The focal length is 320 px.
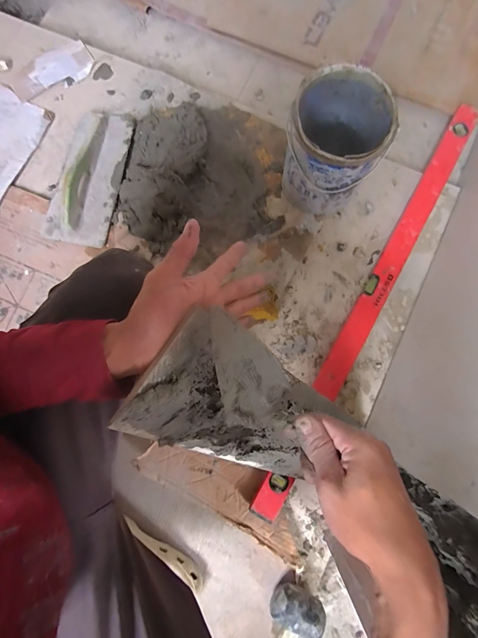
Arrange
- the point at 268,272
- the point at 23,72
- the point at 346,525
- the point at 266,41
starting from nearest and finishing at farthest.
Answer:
the point at 346,525, the point at 268,272, the point at 23,72, the point at 266,41

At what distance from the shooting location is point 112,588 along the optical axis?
0.337m

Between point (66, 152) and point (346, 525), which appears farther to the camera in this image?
point (66, 152)

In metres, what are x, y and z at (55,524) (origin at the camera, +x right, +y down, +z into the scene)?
(-0.155, 0.174, 0.267)

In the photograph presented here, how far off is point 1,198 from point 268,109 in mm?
660

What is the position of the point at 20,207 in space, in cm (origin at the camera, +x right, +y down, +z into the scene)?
(-49.6, -25.4, 71.9)

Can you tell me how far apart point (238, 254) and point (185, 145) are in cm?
48.6

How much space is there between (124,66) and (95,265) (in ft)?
2.371

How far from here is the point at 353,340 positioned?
0.618 metres

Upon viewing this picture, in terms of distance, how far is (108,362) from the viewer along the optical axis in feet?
0.955

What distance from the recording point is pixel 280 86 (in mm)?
803

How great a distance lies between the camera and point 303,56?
2.652 ft

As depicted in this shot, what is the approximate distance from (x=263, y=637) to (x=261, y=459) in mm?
420

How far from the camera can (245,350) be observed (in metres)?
0.318

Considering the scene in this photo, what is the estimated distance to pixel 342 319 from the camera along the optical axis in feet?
2.204

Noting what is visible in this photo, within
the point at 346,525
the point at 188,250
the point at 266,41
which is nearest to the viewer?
the point at 346,525

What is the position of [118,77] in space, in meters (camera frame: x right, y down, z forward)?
(-0.292, -0.585, 0.765)

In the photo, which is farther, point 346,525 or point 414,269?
point 414,269

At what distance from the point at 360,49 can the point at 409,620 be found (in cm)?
107.8

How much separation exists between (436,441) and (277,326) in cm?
34.6

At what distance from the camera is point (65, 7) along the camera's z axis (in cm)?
84.4

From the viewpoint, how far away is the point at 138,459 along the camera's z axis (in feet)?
1.977

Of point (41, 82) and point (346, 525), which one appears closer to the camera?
point (346, 525)
